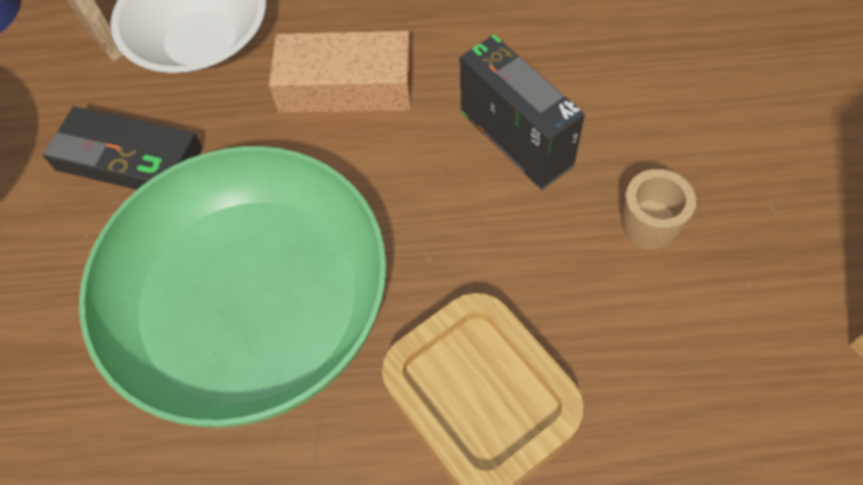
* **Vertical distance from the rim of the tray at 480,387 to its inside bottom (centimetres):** 1 centimeter
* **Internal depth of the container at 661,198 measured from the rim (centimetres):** 2 centimeters
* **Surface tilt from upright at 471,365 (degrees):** 90 deg
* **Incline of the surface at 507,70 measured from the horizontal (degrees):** 0 deg
